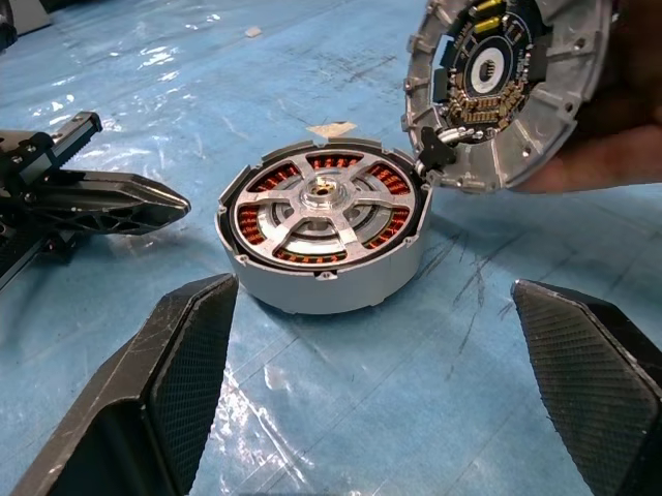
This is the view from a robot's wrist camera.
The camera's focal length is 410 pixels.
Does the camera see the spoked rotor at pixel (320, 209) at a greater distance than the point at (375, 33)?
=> No.
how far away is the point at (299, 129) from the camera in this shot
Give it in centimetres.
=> 28.6 centimetres.
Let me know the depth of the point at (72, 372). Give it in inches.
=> The depth is 6.8 inches.
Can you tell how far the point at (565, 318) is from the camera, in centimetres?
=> 8.1 centimetres or so.
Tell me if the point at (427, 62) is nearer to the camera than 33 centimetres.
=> Yes.
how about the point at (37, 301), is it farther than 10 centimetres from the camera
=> Yes.
